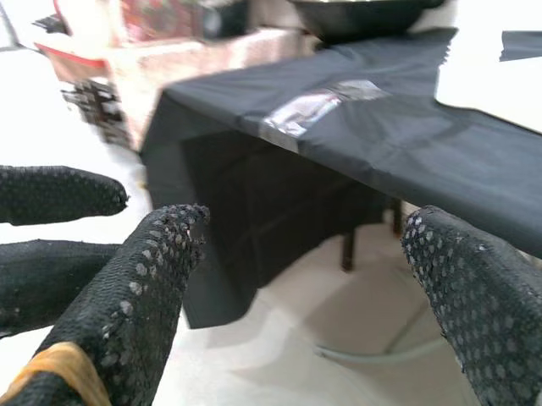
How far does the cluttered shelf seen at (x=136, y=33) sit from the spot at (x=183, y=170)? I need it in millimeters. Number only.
423
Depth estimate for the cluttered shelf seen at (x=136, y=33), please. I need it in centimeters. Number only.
76.0
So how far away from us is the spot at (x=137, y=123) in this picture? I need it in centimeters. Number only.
83.9
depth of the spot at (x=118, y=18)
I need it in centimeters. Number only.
72.9
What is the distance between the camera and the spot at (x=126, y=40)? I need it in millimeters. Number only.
757
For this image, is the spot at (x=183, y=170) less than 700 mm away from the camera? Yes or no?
yes
